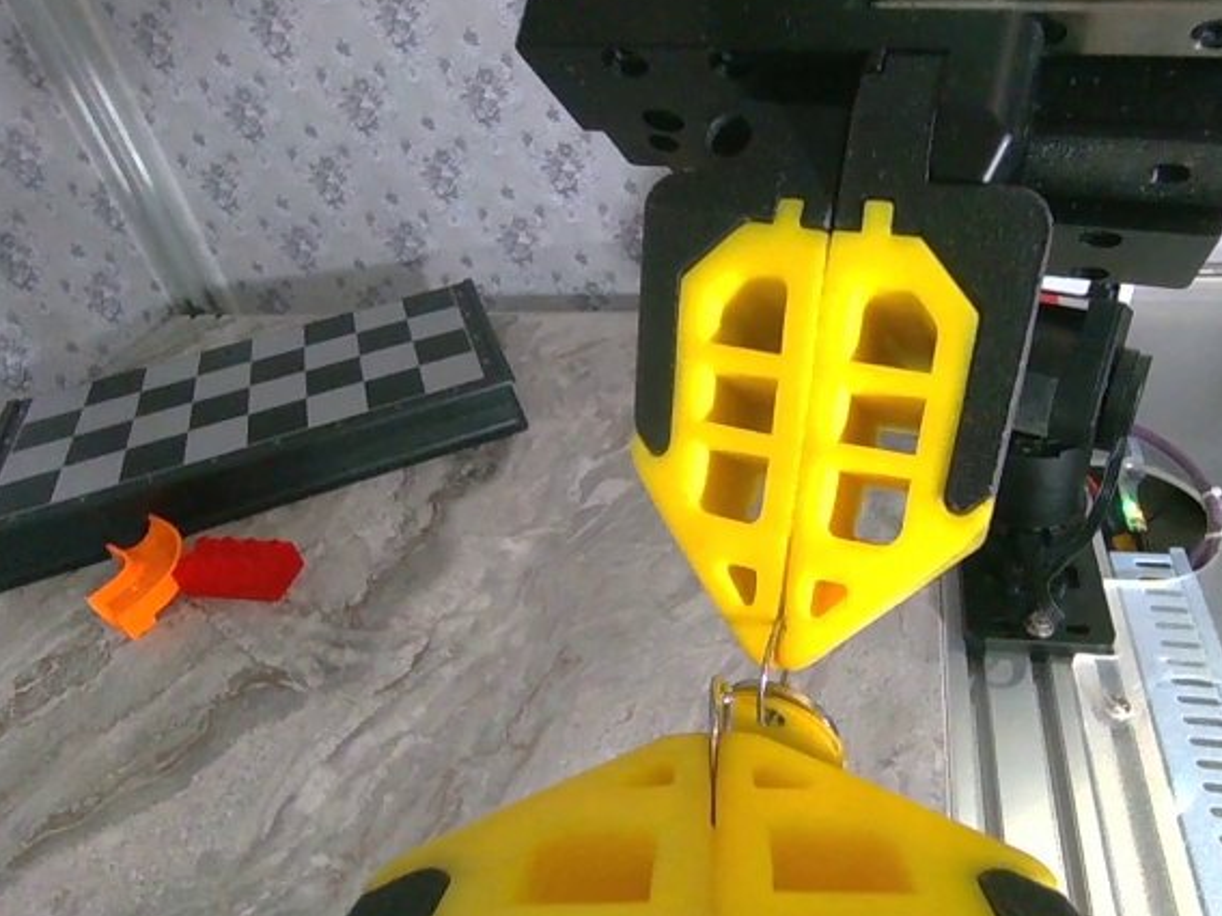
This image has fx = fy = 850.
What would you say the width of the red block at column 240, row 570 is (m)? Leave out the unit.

0.034

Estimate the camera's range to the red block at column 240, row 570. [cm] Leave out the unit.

49.3

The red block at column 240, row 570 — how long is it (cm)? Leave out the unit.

7.1

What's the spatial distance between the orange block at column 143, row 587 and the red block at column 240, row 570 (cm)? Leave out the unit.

5.6

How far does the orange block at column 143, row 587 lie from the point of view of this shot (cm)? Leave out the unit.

48.9

